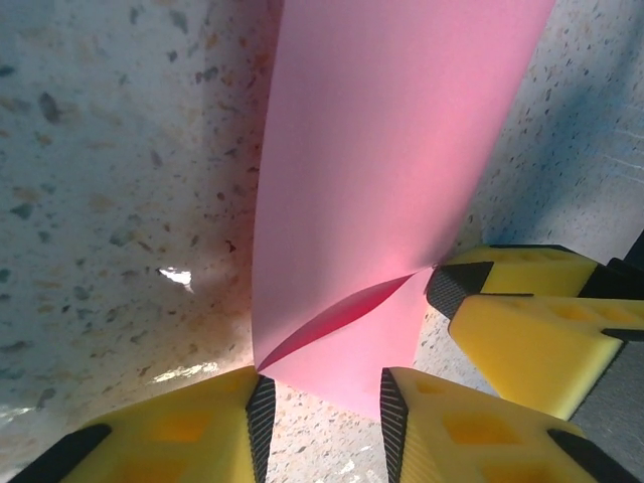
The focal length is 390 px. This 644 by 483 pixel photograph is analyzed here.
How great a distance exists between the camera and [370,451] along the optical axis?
0.210 metres

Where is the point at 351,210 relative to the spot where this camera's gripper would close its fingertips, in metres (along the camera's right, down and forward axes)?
(0.006, -0.042, 0.004)

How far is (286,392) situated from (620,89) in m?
0.207

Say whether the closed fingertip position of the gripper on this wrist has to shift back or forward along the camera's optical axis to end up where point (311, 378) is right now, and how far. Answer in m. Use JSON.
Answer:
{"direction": "forward", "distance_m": 0.033}

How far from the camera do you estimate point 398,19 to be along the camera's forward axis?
0.078 metres

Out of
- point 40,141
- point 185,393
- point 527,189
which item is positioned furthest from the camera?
point 527,189

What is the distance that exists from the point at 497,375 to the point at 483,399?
4.8 centimetres

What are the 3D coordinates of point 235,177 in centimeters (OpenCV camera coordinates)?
(-1.6, -1.2, 7.4)

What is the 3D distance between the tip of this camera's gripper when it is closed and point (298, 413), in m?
0.050

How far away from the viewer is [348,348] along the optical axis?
13.2cm

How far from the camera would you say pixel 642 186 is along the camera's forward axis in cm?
34.6

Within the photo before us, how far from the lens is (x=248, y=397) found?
0.238 feet

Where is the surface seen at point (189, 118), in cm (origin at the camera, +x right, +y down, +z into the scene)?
(-2.1, -2.0, 6.3)

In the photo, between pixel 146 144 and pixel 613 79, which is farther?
pixel 613 79

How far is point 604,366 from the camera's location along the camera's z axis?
9.8 centimetres

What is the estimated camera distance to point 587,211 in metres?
0.262

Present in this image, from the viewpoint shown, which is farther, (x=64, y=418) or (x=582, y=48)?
(x=582, y=48)

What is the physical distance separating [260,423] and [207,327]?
0.024 metres

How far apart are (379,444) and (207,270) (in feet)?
0.589

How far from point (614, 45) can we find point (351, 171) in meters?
0.145

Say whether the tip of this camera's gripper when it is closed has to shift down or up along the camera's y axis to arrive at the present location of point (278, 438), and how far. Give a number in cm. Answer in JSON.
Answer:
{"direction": "down", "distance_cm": 3.4}

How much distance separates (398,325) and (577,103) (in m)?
0.119

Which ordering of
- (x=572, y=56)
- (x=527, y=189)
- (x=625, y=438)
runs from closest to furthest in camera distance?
(x=625, y=438), (x=572, y=56), (x=527, y=189)

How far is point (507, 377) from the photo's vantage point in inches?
4.39

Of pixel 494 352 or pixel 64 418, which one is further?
pixel 494 352

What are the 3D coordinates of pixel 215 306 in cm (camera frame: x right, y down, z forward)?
(-2.3, 1.4, 8.6)

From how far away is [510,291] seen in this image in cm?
14.9
